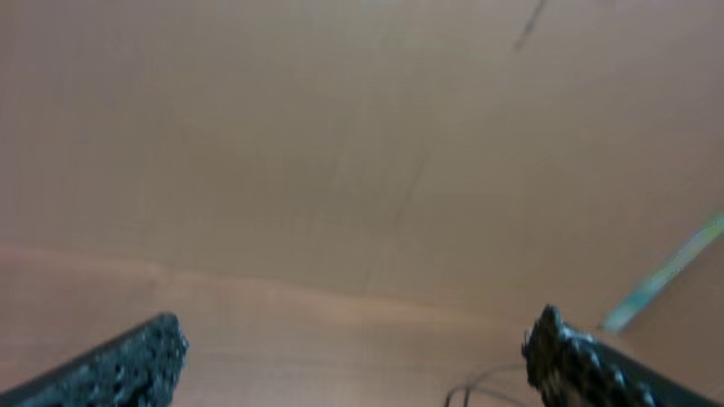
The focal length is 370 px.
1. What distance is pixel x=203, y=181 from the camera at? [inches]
Around 22 in.
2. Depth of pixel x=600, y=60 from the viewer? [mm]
Its depth is about 576 mm.
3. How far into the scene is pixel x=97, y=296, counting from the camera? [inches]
Somewhere near 21 in.
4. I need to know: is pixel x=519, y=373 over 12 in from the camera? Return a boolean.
true
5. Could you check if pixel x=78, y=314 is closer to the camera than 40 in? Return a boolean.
true
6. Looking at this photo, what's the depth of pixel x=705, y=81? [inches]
The depth is 25 in.
